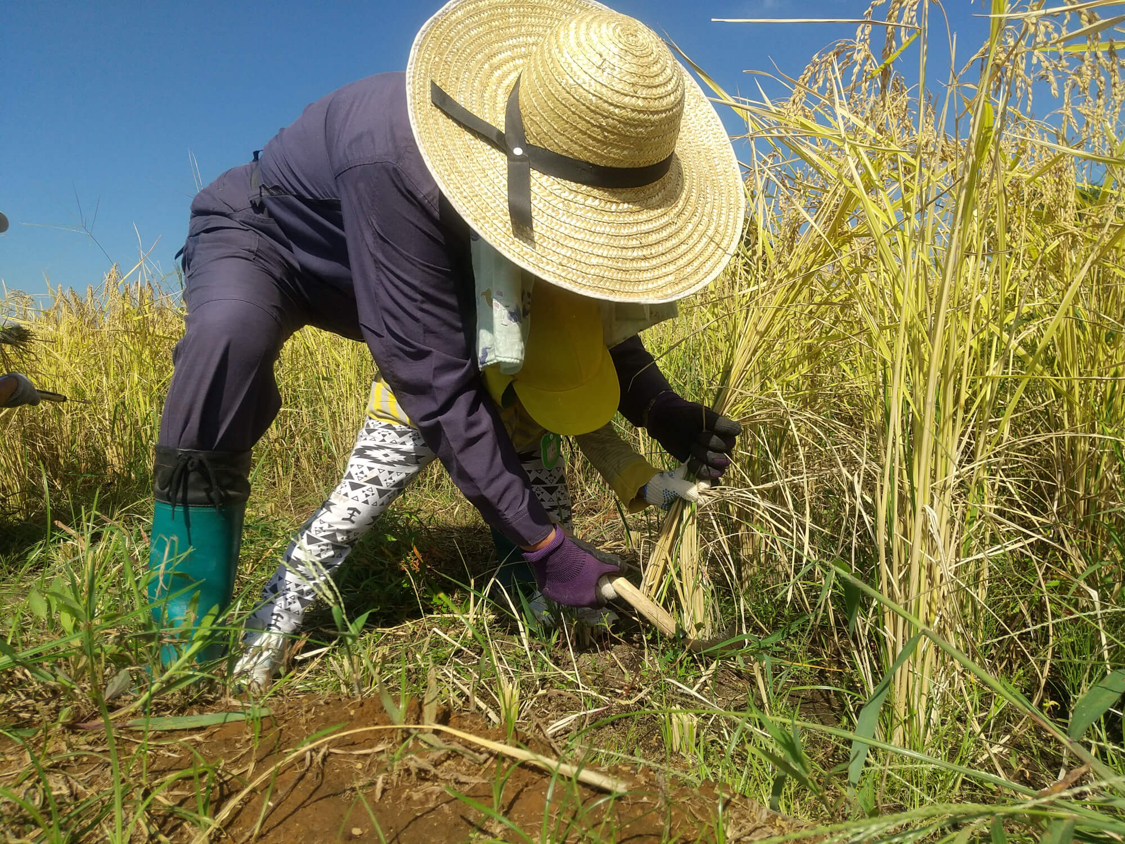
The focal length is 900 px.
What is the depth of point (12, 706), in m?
1.057
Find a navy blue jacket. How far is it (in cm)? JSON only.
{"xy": [410, 282], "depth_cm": 115.1}
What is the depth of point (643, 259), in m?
1.127
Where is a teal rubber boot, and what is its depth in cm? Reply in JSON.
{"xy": [193, 543], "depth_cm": 124.3}
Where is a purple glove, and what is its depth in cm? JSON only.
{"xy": [567, 571], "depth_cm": 124.8}
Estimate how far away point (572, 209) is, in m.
1.092
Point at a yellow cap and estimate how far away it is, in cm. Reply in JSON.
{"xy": [562, 364], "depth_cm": 130.0}
